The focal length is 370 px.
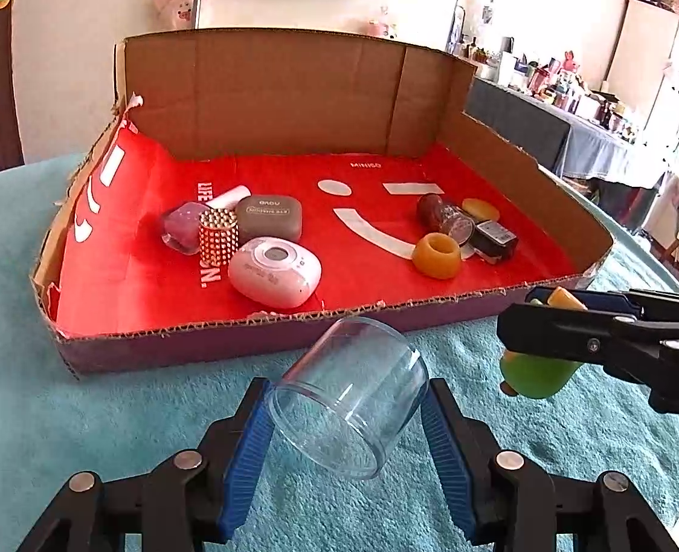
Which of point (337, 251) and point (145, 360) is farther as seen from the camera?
point (337, 251)

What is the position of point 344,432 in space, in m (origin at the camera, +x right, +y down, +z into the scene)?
(0.002, 0.051, 0.115)

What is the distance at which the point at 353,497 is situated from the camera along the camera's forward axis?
0.139m

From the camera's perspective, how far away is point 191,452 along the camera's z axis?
7.6 centimetres

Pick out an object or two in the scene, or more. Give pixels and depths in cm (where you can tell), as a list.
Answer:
- cardboard tray (289, 87): 34.0 cm
- orange ring (438, 254)
- clear cup (346, 397)
- grey case (267, 215): 25.3 cm

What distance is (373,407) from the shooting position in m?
0.099

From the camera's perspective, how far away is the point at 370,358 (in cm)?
11.0

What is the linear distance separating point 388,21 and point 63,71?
4.114 ft

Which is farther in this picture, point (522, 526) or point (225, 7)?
point (225, 7)

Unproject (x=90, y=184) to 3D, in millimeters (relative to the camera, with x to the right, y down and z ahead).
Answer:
(-164, -62, 201)

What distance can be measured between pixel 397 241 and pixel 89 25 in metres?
1.356

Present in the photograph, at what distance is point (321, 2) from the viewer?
3.661ft

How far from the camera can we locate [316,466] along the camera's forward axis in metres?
0.149

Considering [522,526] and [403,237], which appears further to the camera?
[403,237]

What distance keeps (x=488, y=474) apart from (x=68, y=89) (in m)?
1.532

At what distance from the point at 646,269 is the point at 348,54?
439 millimetres

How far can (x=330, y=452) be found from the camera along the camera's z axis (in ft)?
0.365

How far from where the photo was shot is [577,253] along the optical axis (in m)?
0.262
